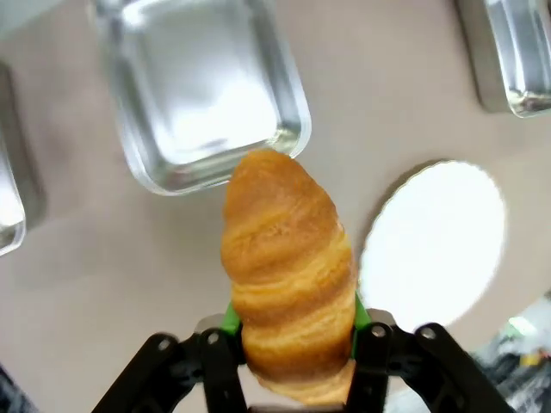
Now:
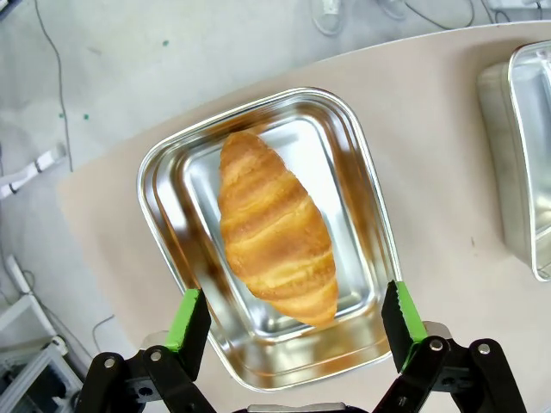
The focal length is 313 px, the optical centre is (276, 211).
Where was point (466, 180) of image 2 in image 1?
[109, 97]
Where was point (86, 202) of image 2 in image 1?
out of view
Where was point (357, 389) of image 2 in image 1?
[62, 307]
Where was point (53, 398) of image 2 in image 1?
out of view
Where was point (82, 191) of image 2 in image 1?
out of view
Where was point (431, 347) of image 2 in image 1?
on the gripper
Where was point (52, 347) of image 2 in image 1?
out of view
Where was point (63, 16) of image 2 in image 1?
out of view
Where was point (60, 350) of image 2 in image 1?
out of view
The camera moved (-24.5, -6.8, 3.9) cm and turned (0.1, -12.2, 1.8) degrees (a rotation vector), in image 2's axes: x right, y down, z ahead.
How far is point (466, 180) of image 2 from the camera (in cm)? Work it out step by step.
In image 1: (109, 97)
Lens distortion: too large to triangulate
Estimated depth: about 21.7 cm
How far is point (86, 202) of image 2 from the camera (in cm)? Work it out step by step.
In image 1: out of view, so can't triangulate
Estimated depth: about 22.3 cm
